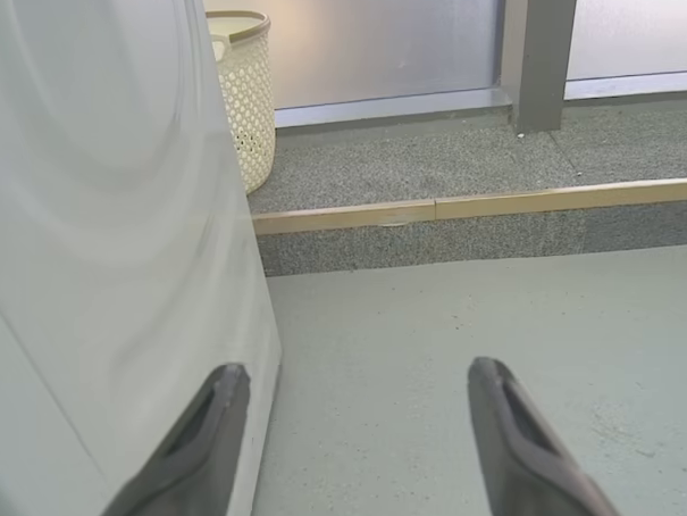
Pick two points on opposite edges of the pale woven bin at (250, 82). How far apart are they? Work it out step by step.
Real span ≈ 26.2 cm
Edges: (236, 10), (269, 173)
Span in the image = sqrt((269 - 236)^2 + (173 - 10)^2) = 166 px
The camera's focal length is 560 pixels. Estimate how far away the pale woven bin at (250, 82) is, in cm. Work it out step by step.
Depth = focal length * real span / span in the image = 560 * 26.2 / 166 = 88.4 cm
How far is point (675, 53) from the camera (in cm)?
112.0
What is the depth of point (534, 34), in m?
0.97
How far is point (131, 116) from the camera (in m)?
0.37
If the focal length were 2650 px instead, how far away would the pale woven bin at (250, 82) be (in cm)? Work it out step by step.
Depth = focal length * real span / span in the image = 2650 * 26.2 / 166 = 418.3 cm
